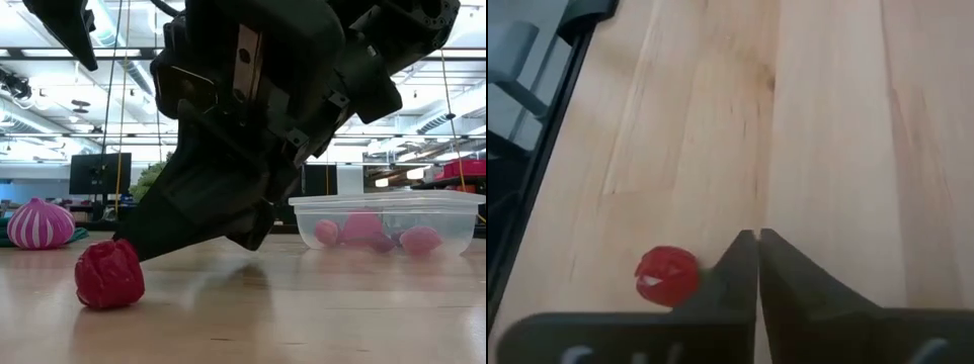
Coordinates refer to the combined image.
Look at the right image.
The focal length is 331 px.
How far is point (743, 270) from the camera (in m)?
0.075
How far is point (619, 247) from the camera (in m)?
0.157
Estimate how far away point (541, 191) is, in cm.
20.3
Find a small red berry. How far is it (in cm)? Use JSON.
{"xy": [667, 275], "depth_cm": 12.1}
